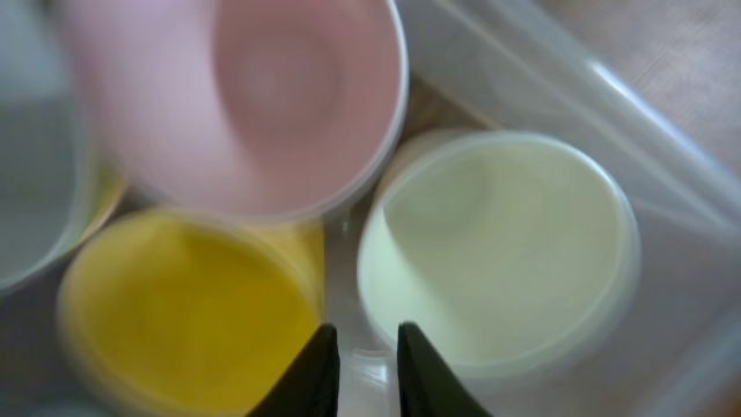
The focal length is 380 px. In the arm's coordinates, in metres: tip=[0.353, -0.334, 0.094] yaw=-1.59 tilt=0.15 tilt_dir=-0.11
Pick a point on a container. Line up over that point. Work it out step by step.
Container: at (498, 258)
Spot straight below the gripper: (368, 215)
Gap right in the picture ≈ 0.063 m
Gap up in the picture ≈ -0.017 m
Picture right, in the arm's axes = (cos(yaw), sin(yaw)) = (cos(-1.59), sin(-1.59)) = (-0.019, -1.000)
Picture up, in the arm's axes = (-sin(yaw), cos(yaw)) = (1.000, -0.019)
Move = gap right × picture right + gap up × picture up = 0.063 × (-0.019, -1.000) + (-0.017) × (1.000, -0.019) = (-0.018, -0.063) m
Target = tip + move = (0.353, -0.334) + (-0.018, -0.063) = (0.335, -0.397) m
Distance to move = √((-0.018)² + (-0.063)²) = 0.066 m
Already lined up (within 0.02 m)? 0.066 ≥ 0.02, so no
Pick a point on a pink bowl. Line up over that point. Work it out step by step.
Pink bowl: at (246, 92)
Spot straight below the gripper: (368, 215)
Gap right in the picture ≈ -0.056 m
Gap up in the picture ≈ 0.059 m
Picture right, in the arm's axes = (cos(yaw), sin(yaw)) = (cos(-1.59), sin(-1.59)) = (-0.019, -1.000)
Picture up, in the arm's axes = (-sin(yaw), cos(yaw)) = (1.000, -0.019)
Move = gap right × picture right + gap up × picture up = -0.056 × (-0.019, -1.000) + 0.059 × (1.000, -0.019) = (0.060, 0.055) m
Target = tip + move = (0.353, -0.334) + (0.060, 0.055) = (0.413, -0.279) m
Distance to move = √(0.060² + 0.055²) = 0.081 m
Already lined up (within 0.02 m)? 0.081 ≥ 0.02, so no
